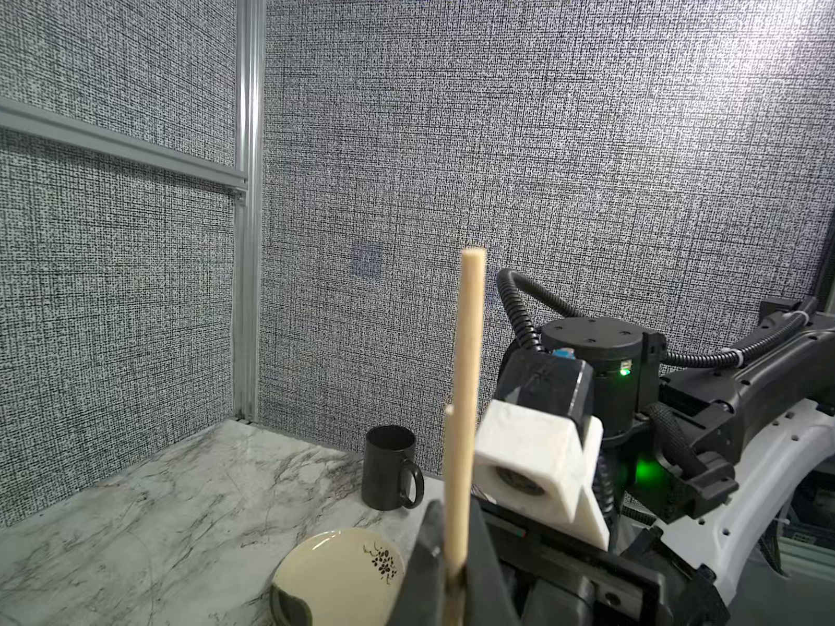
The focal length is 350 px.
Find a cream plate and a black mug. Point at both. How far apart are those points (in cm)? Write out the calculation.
Cream plate: at (337, 579), depth ≈ 39.6 cm
Black mug: at (389, 453), depth ≈ 51.0 cm
Offset across the image ≈ 10.2 cm
Depth offset = 51.0 − 39.6 = 11.4 cm
Straight-line distance = √(offset across the image² + depth offset²) = √(10.2² + 11.4²) = 15.3 cm
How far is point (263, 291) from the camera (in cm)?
75.2
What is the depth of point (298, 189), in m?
0.700
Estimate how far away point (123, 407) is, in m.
0.559
